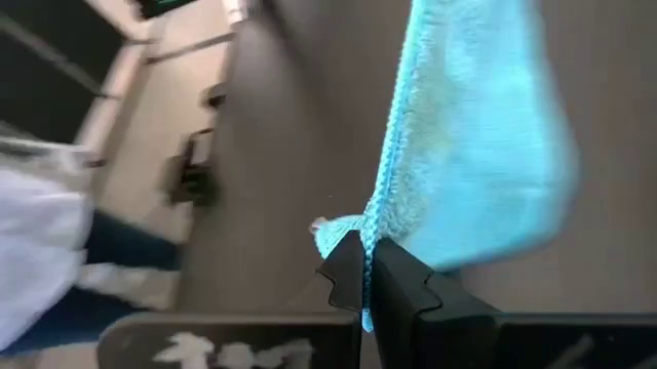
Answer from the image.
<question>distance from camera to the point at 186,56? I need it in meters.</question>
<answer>2.23 metres</answer>
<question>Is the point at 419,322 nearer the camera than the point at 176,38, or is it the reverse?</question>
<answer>the point at 419,322</answer>
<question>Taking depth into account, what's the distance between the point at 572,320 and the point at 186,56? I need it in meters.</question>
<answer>2.57 metres</answer>
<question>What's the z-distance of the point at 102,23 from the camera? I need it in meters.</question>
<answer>2.21 metres</answer>
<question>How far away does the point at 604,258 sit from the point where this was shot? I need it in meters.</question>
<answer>0.24 metres</answer>
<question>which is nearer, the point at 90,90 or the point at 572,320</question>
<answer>the point at 572,320</answer>
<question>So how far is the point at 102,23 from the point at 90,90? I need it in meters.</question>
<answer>0.48 metres</answer>
